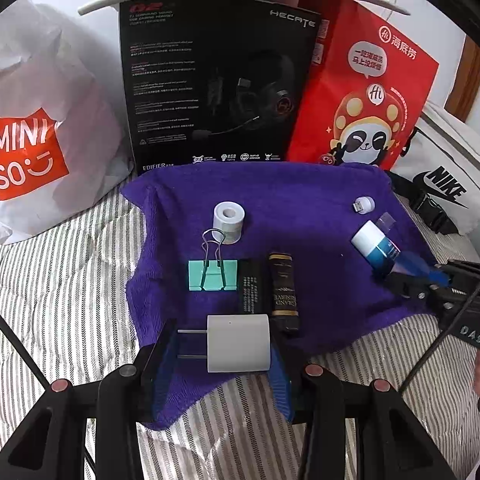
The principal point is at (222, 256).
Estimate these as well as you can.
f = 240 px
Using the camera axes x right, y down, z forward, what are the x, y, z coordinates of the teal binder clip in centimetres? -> (-0.7, 0.7, 19.8)
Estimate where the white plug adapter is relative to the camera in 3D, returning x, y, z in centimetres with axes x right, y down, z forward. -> (0.8, 3.4, 9.9)
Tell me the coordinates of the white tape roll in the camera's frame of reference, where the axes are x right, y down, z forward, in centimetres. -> (0.8, -3.9, 20.8)
